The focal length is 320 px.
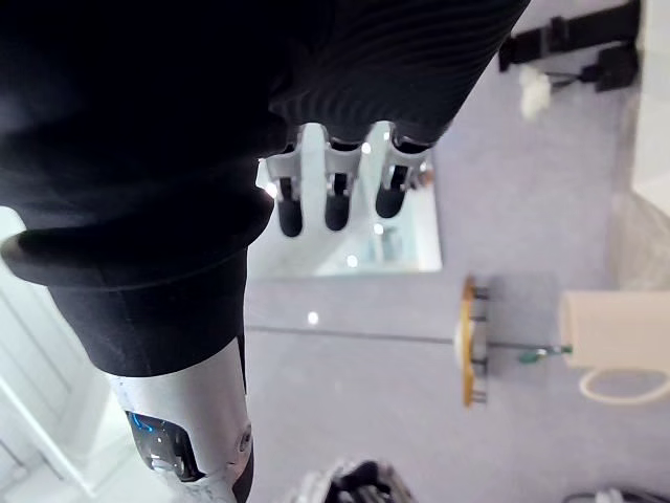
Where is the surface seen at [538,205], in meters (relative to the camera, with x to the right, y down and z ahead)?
(0.387, -0.110, 0.576)

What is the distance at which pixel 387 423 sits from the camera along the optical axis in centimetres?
102.8

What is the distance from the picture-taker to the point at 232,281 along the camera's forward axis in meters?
0.07

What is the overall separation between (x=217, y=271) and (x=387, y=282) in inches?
29.83

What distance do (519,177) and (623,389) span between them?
0.49m

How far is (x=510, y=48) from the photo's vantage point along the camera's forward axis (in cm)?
50.1

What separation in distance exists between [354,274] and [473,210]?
32.9cm

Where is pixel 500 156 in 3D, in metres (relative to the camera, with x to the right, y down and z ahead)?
(0.316, -0.198, 0.571)

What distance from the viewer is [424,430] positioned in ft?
3.15

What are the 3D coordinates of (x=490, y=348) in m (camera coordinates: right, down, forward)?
(0.379, 0.189, 0.732)

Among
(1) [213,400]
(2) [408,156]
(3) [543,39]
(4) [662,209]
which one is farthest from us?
(3) [543,39]

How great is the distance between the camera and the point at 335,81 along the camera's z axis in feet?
0.21

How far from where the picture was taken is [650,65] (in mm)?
372

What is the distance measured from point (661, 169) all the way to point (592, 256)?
200mm

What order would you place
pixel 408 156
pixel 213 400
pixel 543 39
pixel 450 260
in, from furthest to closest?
1. pixel 450 260
2. pixel 543 39
3. pixel 408 156
4. pixel 213 400

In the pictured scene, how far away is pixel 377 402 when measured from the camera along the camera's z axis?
3.301 feet

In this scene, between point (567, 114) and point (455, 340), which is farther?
point (455, 340)

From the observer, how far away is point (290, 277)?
96.0 cm

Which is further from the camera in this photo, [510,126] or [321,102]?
[510,126]

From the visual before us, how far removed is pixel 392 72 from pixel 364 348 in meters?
0.91

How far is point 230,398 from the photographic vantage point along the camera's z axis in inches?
3.36

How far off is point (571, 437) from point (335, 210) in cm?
90.3

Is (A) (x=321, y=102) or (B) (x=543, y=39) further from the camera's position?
(B) (x=543, y=39)
